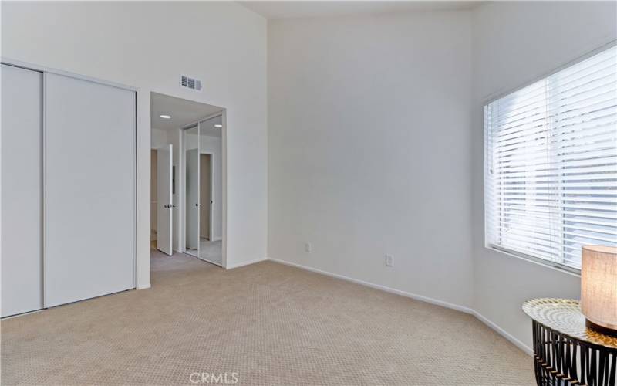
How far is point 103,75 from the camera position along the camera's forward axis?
3.18 meters

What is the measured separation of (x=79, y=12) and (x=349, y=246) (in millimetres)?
4066

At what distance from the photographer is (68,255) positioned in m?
3.02

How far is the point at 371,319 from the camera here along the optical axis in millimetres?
2746

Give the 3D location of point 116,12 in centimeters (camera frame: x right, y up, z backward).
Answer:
(-217, 203, -325)

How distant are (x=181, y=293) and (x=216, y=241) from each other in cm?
286

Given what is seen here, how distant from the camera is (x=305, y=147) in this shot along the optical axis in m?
4.43

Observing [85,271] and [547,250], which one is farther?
[85,271]

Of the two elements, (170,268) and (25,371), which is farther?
(170,268)

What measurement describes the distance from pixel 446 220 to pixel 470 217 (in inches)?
9.4

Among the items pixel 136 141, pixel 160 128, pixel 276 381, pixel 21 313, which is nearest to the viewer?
pixel 276 381

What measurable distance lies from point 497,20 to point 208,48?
3.54m

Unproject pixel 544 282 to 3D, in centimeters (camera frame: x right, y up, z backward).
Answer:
(173, -66, -211)

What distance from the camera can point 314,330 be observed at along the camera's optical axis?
2514mm

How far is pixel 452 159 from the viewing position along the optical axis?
3035 mm

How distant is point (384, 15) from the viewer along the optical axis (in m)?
3.54

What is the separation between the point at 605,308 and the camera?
125cm

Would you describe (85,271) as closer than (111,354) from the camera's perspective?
No

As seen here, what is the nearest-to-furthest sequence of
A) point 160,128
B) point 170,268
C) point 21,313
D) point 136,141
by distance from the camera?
point 21,313
point 136,141
point 170,268
point 160,128

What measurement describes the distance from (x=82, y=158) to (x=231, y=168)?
1850 mm

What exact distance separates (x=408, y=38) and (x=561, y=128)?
1965 millimetres

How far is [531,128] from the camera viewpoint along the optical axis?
2.32 m

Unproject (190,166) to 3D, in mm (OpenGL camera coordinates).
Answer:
(-2270, 514, -5547)
